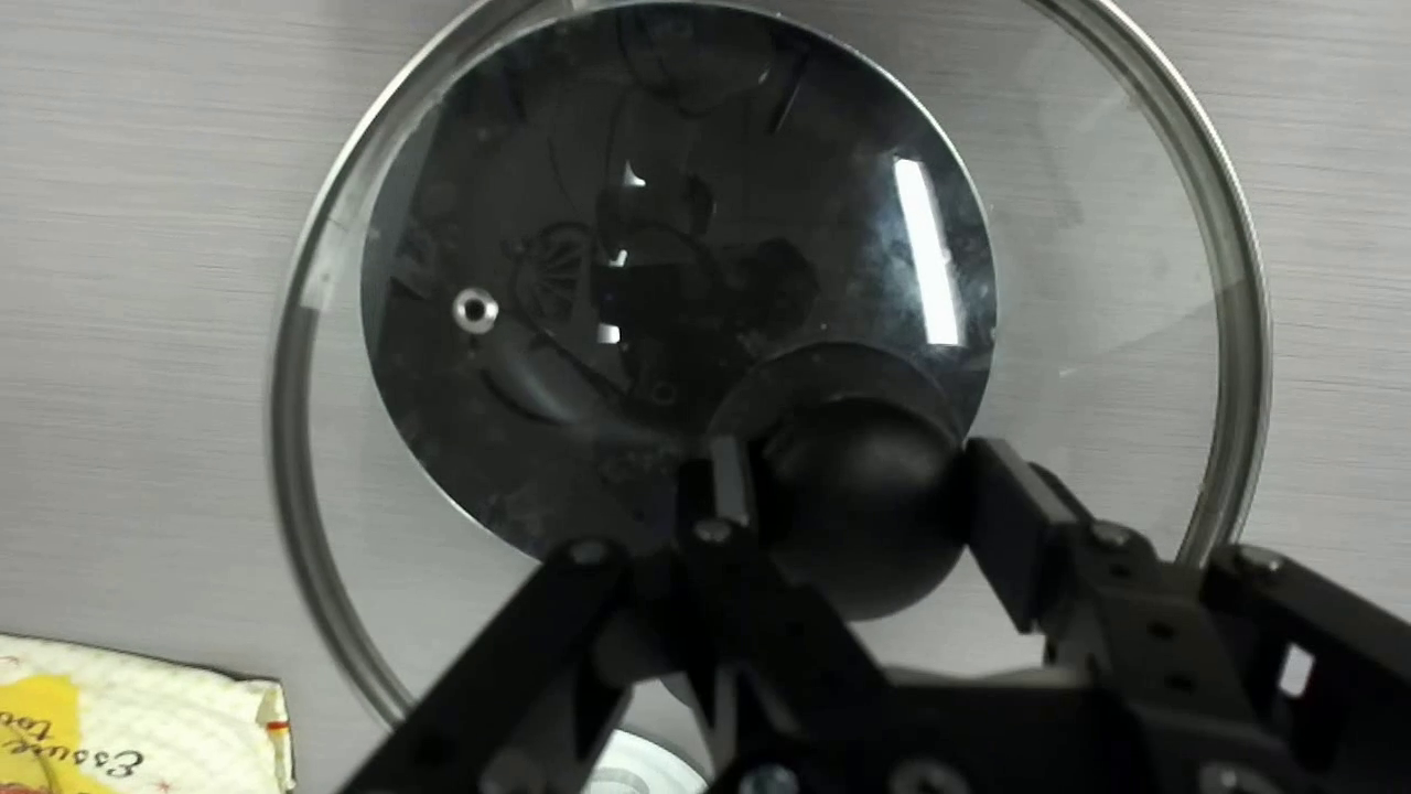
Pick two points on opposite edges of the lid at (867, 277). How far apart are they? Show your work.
Real size ~ 24.4 cm
Edges: (272, 393), (1242, 205)
Size in the image = sqrt((1242 - 272)**2 + (393 - 205)**2) = 988 px
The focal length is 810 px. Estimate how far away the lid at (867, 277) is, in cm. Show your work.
Distance = focal length * real size / size in the image = 810 * 24.4 / 988 = 20.0 cm
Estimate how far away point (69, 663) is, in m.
0.541
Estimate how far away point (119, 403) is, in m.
0.461
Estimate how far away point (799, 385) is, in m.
0.166
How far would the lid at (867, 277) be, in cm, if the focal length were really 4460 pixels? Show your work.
Distance = focal length * real size / size in the image = 4460 * 24.4 / 988 = 110.1 cm
